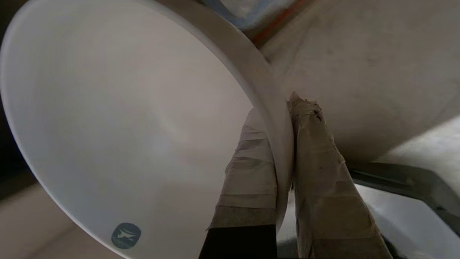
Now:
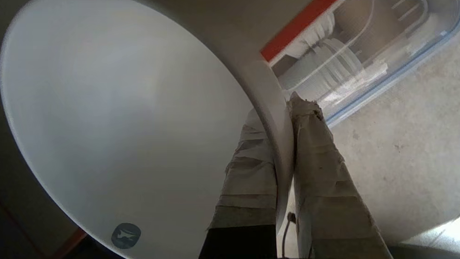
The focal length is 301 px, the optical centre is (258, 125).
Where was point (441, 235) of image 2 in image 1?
[409, 150]
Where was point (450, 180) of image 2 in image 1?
[420, 93]
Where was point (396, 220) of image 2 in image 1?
[367, 139]
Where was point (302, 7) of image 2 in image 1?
out of view
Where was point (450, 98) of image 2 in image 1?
[422, 3]
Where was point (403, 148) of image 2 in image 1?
[374, 62]
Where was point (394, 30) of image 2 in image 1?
out of view
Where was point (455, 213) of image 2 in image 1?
[423, 127]
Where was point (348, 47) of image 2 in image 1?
out of view
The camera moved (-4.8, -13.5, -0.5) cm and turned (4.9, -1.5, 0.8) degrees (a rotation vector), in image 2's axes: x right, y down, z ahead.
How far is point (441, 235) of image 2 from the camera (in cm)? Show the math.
Match in image 1: (409, 150)
Lens distortion: small
With the camera's turn undone = (409, 150) rotated by (-4.9, 1.5, -0.8) degrees = (421, 174)
Disparity in y = 174 - 235 = -61 px
Pixels from centre = 174 - 125 = 49 px
Depth = (focal length * move down - pixels from centre * move ahead) / disparity = (301 * (-13.5) - 49 * (-0.5)) / (-61) = (-4063.5 - (-24.5)) / (-61) = -4039 / (-61) = 66.2 cm
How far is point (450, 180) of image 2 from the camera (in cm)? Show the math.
Match in image 1: (420, 93)
Lens distortion: small
With the camera's turn undone = (420, 93) rotated by (-4.9, 1.5, -0.8) degrees = (429, 116)
Disparity in y = 116 - 180 = -64 px
Pixels from centre = 116 - 125 = -9 px
Depth = (focal length * move down - pixels from centre * move ahead) / disparity = (301 * (-13.5) - (-9) * (-0.5)) / (-64) = (-4063.5 - 4.5) / (-64) = -4068 / (-64) = 63.6 cm
